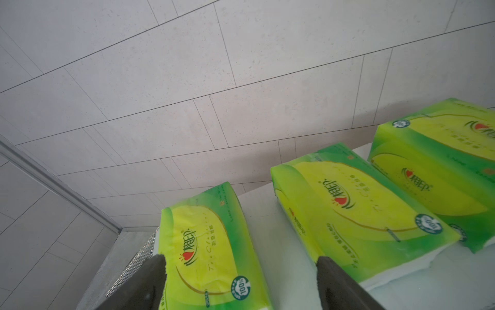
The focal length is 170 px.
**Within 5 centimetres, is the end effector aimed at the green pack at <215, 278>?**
No.

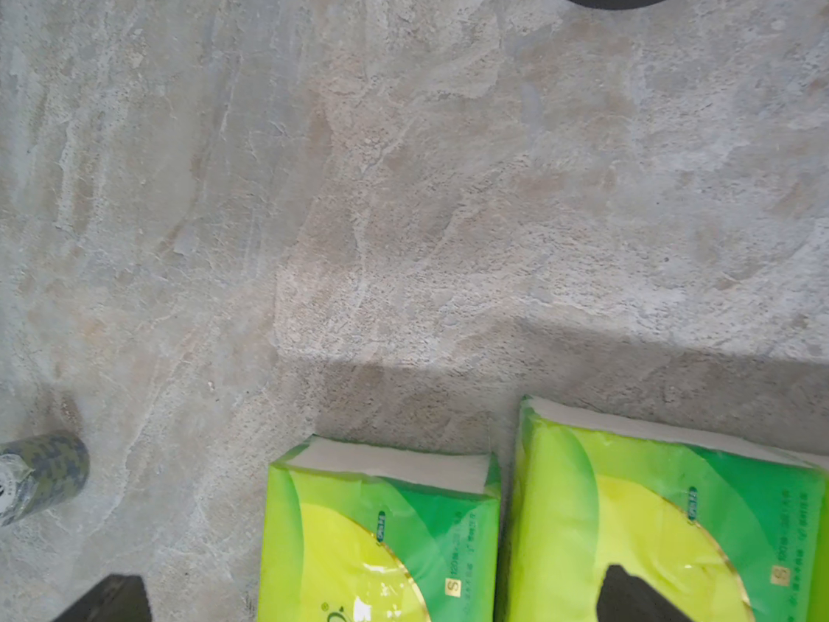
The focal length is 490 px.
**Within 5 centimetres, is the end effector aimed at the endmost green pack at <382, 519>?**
No.

